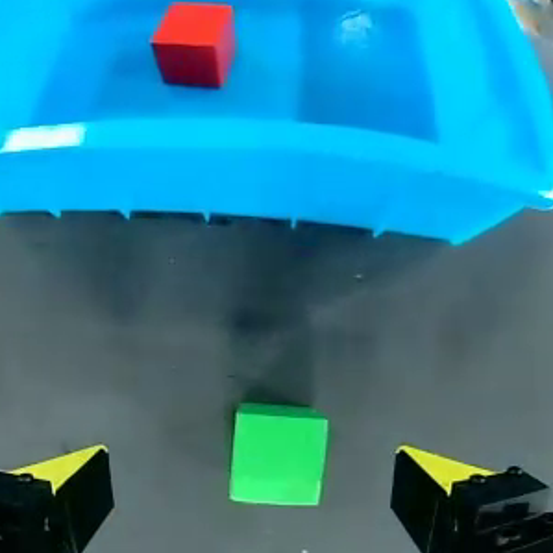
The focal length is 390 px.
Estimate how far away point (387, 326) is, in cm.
15.2
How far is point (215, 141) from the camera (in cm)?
8.5
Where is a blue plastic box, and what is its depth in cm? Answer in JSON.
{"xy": [230, 184], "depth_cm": 11.9}
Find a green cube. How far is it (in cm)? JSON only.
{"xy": [278, 452], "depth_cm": 11.8}
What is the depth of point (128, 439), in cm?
14.5
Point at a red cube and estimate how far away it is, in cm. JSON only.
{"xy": [193, 41], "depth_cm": 12.9}
